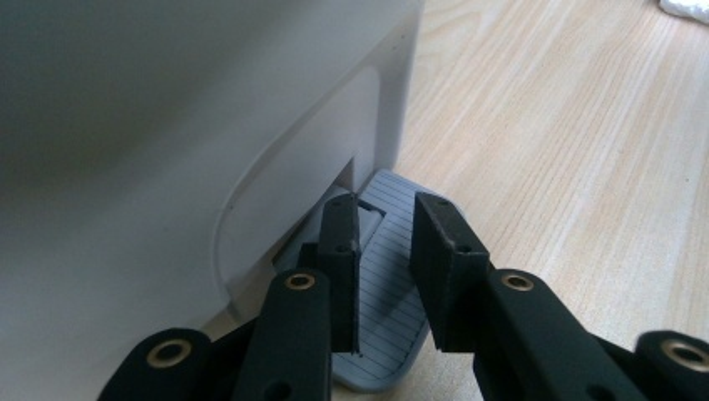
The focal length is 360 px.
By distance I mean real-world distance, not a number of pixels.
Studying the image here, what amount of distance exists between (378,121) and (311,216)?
30 mm

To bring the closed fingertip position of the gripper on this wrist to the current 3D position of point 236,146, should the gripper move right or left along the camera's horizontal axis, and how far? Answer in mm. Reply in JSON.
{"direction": "left", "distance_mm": 28}

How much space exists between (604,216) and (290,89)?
0.427 feet

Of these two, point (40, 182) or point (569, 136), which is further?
point (569, 136)

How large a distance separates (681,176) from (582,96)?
56mm

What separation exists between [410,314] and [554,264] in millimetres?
63

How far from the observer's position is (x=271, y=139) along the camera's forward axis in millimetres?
62

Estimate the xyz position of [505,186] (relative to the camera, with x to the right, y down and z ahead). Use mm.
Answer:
(60, -6, 144)

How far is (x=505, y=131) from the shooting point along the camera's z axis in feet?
0.536

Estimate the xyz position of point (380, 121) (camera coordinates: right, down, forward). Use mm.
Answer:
(7, -20, 93)

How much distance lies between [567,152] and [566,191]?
22 mm

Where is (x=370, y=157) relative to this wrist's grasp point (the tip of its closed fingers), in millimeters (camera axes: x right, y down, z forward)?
(-5, -19, -12)

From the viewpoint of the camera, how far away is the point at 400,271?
0.098 meters

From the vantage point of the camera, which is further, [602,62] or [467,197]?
[602,62]

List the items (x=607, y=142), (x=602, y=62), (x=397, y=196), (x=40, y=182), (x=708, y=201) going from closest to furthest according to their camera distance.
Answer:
(x=40, y=182)
(x=397, y=196)
(x=708, y=201)
(x=607, y=142)
(x=602, y=62)

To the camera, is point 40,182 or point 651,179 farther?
point 651,179

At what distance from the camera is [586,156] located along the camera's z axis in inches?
6.01

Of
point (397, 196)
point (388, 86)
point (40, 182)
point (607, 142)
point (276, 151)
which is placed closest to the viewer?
point (40, 182)

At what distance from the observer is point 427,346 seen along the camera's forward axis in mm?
96

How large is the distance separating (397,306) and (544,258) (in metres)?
0.064

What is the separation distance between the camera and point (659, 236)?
0.421 feet

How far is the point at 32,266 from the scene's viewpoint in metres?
0.041

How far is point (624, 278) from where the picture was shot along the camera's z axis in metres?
0.119

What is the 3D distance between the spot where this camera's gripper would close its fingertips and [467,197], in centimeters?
4.5

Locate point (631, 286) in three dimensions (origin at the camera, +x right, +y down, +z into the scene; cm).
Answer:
(9.0, 2.8, 11.8)

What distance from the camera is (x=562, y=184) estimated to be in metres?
0.144

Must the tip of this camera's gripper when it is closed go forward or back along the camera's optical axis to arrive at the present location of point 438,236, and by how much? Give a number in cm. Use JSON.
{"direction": "back", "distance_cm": 3.6}
